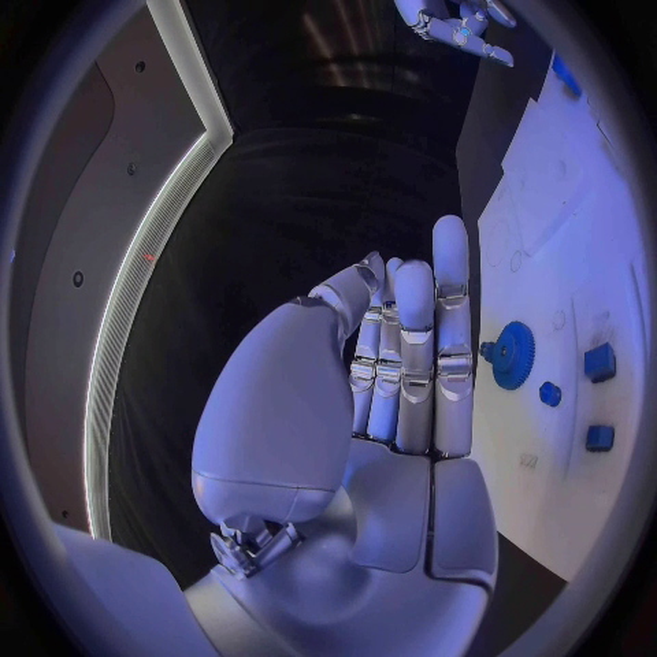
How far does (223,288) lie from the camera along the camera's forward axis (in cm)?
70.9

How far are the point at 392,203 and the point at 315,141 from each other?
0.601 metres

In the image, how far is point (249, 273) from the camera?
2.305 ft

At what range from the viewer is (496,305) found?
19.8cm

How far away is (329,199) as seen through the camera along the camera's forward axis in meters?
0.730

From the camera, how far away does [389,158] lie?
2.432ft

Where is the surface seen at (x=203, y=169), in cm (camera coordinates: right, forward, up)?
(-97.9, 102.0, 98.3)

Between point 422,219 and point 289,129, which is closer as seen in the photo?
point 422,219

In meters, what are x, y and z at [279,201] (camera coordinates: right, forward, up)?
(-0.240, 0.779, 0.479)

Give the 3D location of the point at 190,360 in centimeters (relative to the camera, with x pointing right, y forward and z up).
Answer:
(-59.5, 65.3, -10.8)

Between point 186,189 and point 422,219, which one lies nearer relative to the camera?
point 422,219

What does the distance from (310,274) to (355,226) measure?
0.767 feet

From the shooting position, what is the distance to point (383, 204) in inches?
26.80

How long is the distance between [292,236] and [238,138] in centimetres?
120.6

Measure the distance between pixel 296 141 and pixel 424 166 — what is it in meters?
0.753

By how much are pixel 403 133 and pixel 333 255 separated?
31.04 inches

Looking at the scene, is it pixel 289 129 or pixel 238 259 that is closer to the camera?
pixel 238 259

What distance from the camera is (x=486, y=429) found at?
170 mm

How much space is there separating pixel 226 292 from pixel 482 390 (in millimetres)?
839

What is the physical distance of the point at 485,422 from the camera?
0.177 m

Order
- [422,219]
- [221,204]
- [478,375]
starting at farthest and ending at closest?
[221,204], [422,219], [478,375]

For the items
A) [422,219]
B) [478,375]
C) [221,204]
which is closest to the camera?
[478,375]

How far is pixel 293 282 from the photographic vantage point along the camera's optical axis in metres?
0.657
